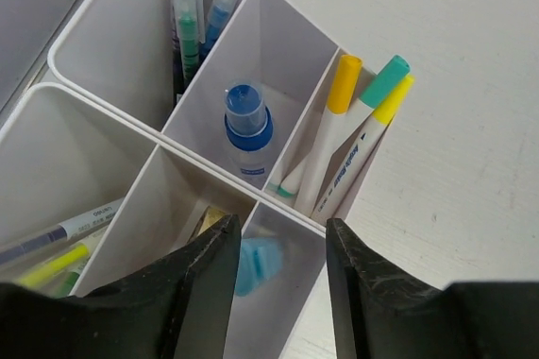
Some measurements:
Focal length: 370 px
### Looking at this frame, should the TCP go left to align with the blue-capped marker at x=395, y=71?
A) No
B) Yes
A)

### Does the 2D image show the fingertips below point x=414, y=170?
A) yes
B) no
A)

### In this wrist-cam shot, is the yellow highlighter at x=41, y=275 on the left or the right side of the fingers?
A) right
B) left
B)

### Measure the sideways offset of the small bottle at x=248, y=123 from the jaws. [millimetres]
14 mm left

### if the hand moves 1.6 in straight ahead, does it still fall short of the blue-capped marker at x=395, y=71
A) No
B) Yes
B)

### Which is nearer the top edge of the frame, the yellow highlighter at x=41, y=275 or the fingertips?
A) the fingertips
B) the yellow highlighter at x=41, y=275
A)

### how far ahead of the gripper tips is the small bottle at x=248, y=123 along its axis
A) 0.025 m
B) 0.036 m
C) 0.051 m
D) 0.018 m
B)

